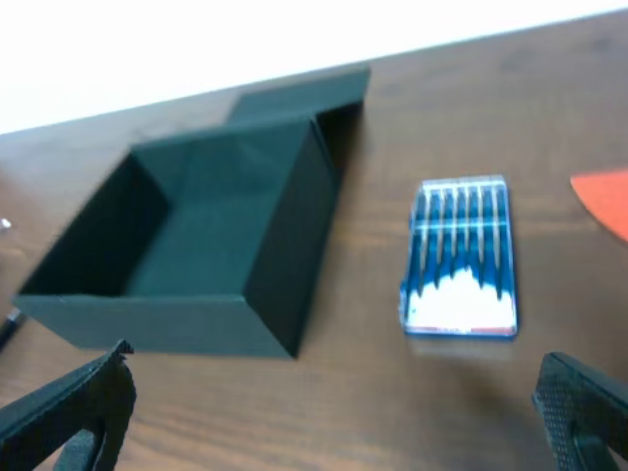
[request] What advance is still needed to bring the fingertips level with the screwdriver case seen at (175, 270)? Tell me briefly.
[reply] Looks like 262 mm.
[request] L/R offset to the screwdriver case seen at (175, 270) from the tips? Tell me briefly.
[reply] Close to 142 mm to the left.
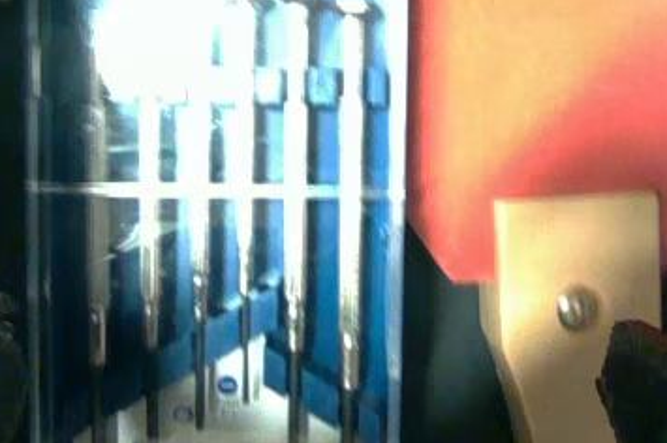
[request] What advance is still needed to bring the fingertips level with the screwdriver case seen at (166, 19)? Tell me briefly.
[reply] Looks like 59 mm.
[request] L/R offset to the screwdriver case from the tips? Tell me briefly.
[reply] Close to 31 mm to the left.
